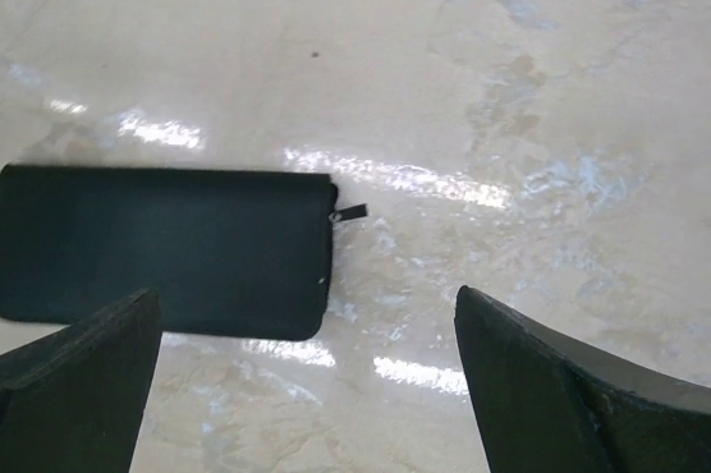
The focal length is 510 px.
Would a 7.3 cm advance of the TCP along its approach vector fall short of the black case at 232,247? Yep.
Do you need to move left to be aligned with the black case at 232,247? Yep.
